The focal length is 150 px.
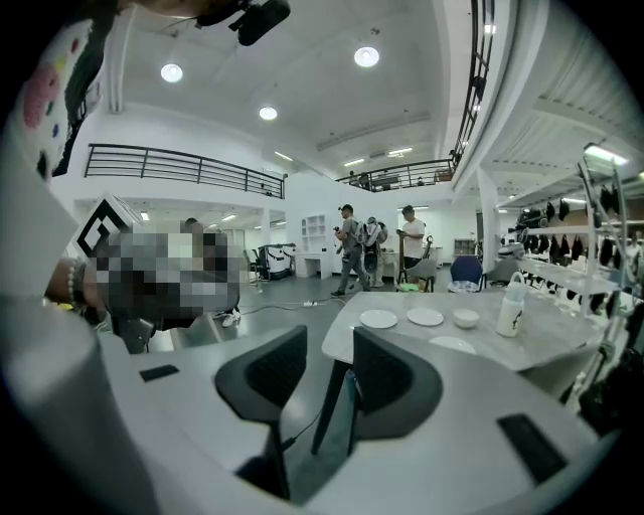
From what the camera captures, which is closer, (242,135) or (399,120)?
(242,135)

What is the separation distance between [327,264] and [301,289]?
1.246 meters

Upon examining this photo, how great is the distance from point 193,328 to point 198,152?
4.654 metres

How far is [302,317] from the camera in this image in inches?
80.12

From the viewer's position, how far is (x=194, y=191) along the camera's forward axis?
3.032 meters

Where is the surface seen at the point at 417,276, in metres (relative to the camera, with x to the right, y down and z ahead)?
(1.223, 0.325, 1.890)

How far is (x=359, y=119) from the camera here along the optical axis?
497.3cm

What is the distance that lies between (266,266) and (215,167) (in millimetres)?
3233

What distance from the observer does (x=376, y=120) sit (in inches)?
195.49

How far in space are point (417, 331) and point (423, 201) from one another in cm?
527.4

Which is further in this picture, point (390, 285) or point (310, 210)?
point (310, 210)

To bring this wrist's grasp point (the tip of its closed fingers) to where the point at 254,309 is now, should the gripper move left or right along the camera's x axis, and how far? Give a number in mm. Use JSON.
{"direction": "left", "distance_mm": 1200}

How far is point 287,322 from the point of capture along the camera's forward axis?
1900 mm

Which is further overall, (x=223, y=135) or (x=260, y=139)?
(x=260, y=139)

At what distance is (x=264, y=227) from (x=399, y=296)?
4.768 m

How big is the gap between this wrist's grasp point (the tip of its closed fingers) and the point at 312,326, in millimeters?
1913

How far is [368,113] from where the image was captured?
180.10 inches

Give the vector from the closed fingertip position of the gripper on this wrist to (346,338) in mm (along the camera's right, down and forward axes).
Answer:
(72, 240, 367)

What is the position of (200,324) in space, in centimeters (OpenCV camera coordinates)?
(-181.2, 103.2, 168.0)

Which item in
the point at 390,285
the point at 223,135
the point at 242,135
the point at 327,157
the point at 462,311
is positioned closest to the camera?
the point at 462,311

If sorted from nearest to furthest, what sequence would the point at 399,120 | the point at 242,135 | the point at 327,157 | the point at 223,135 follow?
the point at 223,135 < the point at 242,135 < the point at 399,120 < the point at 327,157

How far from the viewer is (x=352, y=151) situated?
709.3 cm

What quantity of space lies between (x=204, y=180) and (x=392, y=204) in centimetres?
518.4

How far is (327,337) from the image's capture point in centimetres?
48.8

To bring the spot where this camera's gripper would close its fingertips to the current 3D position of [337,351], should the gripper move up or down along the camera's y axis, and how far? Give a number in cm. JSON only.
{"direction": "down", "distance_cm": 24.6}

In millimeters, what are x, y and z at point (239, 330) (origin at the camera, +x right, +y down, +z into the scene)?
(-1106, 989, 1643)

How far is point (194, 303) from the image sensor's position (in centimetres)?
12.2
